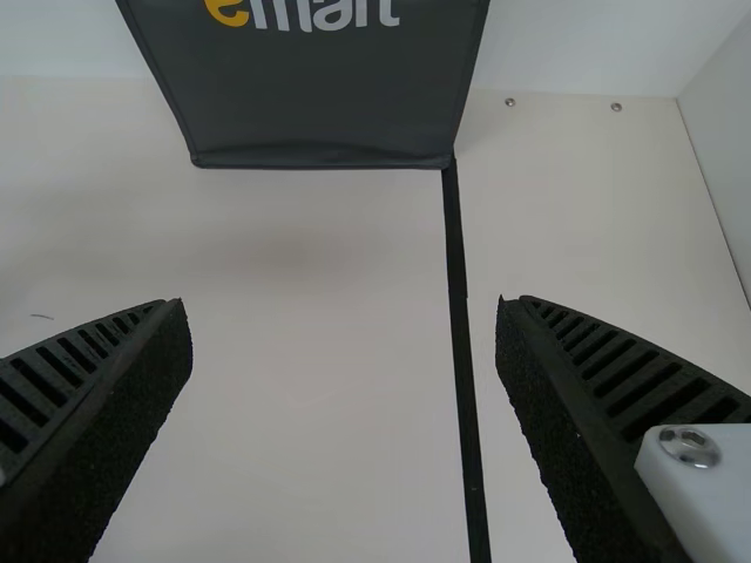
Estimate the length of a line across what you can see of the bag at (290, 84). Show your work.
Actual size: about 28.9 cm
Edges: (160, 84), (468, 84)
Apparent size = 468 - 160 = 308 px
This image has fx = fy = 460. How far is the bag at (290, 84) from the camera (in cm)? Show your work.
Distance = focal length * actual size / apparent size = 460 * 28.9 / 308 = 43.2 cm
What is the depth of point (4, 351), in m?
0.431
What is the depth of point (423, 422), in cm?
41.6
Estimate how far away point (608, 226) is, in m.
0.516
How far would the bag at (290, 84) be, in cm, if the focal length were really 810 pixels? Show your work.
Distance = focal length * actual size / apparent size = 810 * 28.9 / 308 = 76.0 cm
